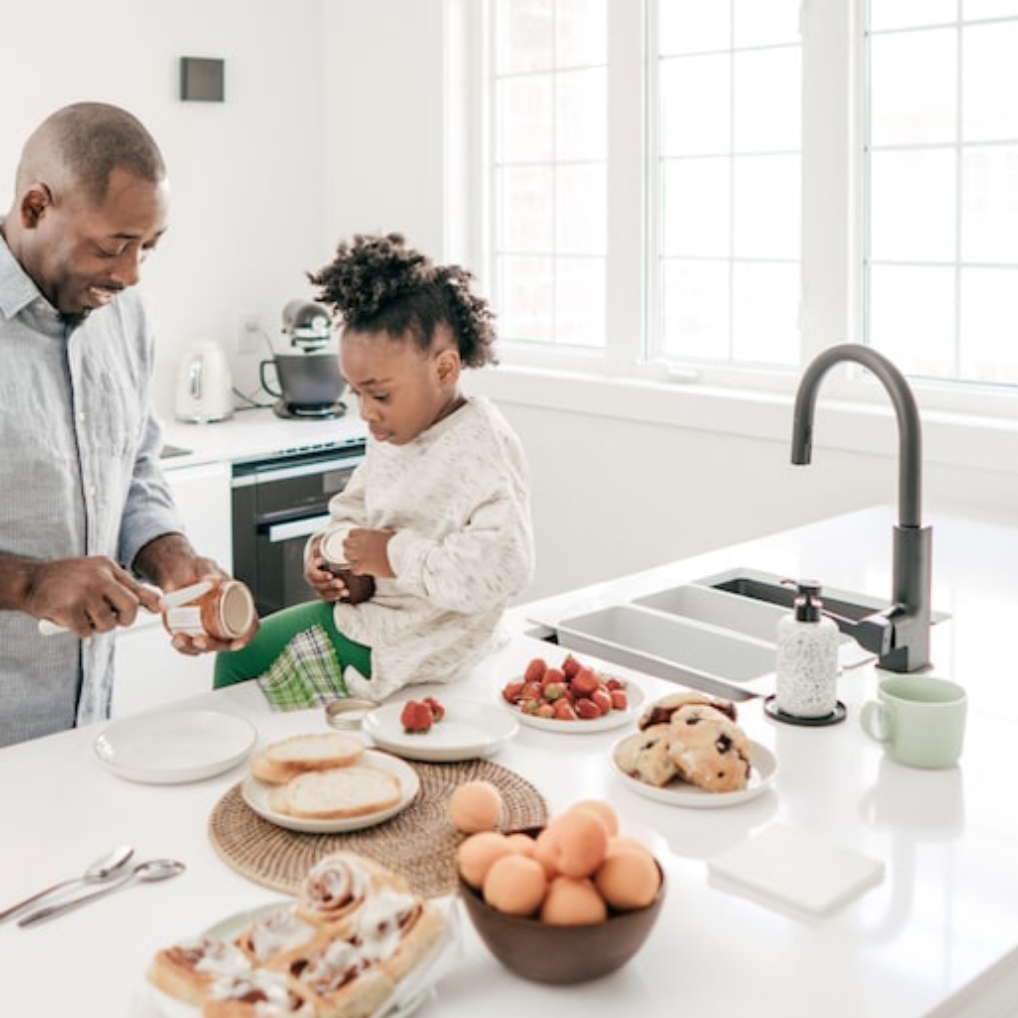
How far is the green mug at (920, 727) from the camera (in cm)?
157.3
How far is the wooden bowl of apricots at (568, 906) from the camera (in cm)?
110.9
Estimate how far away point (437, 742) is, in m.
1.649
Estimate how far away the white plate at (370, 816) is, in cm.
146.9
